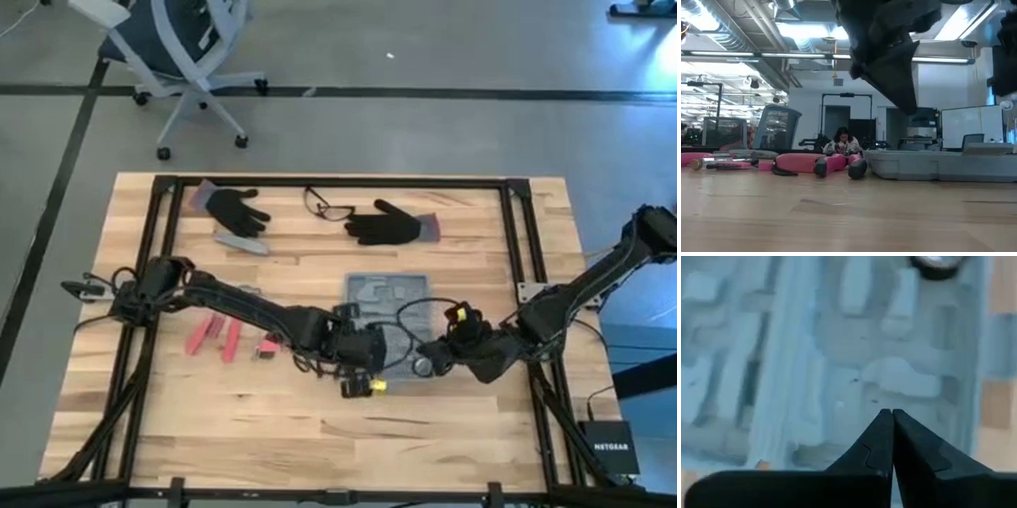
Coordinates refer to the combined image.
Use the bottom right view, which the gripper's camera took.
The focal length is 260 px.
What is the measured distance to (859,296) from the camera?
18.0 centimetres

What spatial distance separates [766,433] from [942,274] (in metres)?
0.16

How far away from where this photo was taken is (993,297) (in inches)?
7.15

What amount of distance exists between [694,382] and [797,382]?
0.249 ft

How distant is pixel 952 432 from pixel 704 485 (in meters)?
0.15

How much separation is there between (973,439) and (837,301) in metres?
0.13

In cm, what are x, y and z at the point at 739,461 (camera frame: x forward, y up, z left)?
(17.5, -5.3, 7.3)

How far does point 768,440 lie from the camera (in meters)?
0.17

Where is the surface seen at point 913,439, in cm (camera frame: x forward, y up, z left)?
(7.5, -1.7, -1.9)

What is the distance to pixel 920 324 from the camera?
0.568ft

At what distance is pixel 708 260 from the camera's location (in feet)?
0.72

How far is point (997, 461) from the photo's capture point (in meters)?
0.17

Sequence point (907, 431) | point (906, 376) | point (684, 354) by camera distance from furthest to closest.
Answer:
point (684, 354)
point (906, 376)
point (907, 431)

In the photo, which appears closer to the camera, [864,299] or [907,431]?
[907,431]

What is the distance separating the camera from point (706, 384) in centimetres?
18.7

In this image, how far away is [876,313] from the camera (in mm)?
180

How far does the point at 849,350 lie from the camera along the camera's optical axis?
0.18 m

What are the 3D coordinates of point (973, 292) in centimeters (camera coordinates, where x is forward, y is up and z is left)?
(17.0, 6.2, -8.6)

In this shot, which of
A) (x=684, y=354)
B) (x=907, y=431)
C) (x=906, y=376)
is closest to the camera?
(x=907, y=431)

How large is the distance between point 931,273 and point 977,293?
3.5cm

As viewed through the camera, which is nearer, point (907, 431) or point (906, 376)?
point (907, 431)

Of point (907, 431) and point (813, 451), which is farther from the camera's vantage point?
point (813, 451)

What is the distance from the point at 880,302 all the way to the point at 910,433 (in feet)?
0.41
